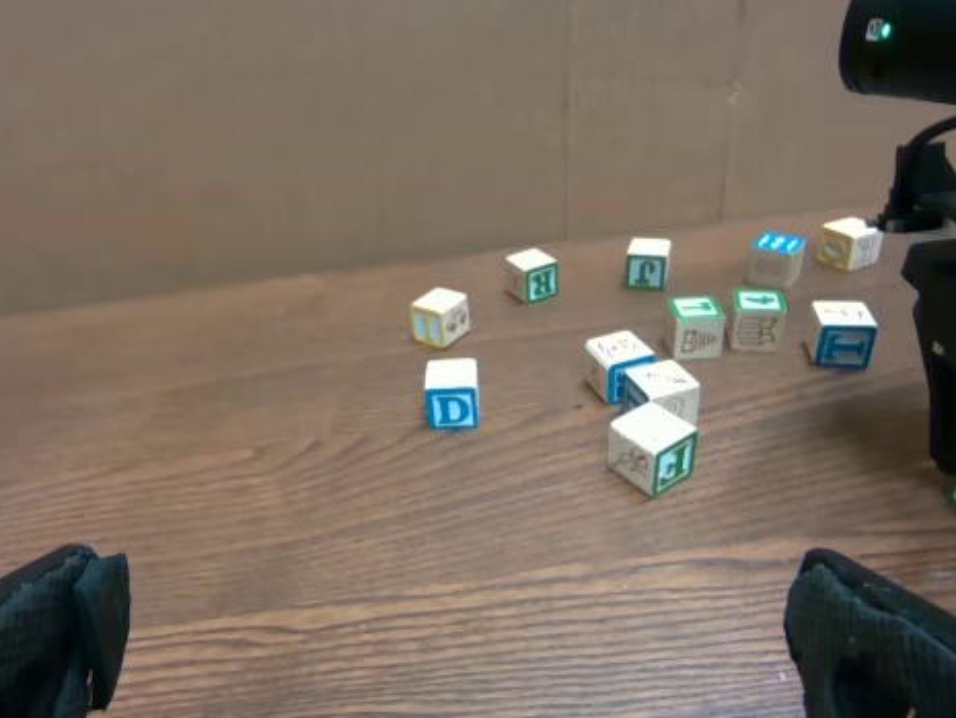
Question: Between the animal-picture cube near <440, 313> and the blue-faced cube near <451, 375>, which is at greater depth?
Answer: The animal-picture cube.

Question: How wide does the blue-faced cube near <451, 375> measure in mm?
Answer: 29 millimetres.

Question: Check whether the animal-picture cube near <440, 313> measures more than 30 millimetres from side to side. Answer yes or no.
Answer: Yes.

